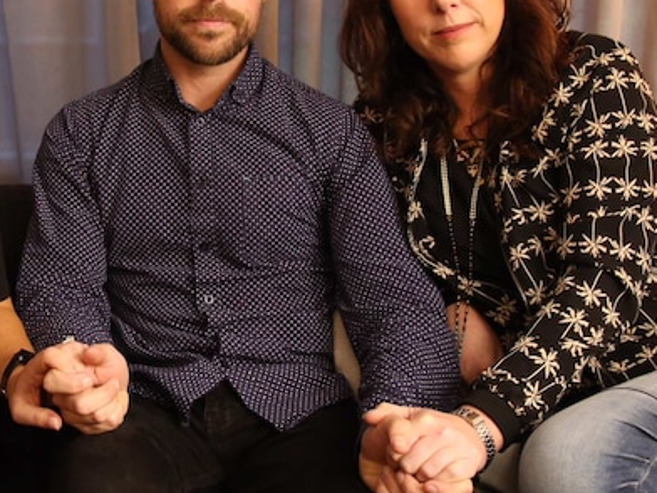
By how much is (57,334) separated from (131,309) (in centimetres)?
13

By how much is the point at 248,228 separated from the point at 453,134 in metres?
0.33

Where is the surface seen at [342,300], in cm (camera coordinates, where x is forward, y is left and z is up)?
(177, -2, -8)

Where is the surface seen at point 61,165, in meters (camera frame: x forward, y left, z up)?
(1.75, 0.40, 0.12)

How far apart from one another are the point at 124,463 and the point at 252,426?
231mm

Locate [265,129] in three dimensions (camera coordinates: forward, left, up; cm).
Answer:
(175, 9, 17)

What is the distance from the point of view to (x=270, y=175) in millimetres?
1749

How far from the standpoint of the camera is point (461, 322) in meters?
1.79

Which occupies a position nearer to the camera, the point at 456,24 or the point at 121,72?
the point at 456,24

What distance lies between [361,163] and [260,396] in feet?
1.22

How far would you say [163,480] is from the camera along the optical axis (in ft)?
5.00

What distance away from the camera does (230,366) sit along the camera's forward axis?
1.69m

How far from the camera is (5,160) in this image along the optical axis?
86.6 inches

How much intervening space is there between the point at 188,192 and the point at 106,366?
0.33 meters

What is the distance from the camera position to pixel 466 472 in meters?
1.45

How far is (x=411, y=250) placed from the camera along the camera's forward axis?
179cm

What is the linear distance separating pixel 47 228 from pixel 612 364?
0.82 m

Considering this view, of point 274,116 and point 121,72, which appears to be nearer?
point 274,116

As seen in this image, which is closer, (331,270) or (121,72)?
(331,270)

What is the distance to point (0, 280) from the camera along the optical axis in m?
1.72

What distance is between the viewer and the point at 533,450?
1.50m
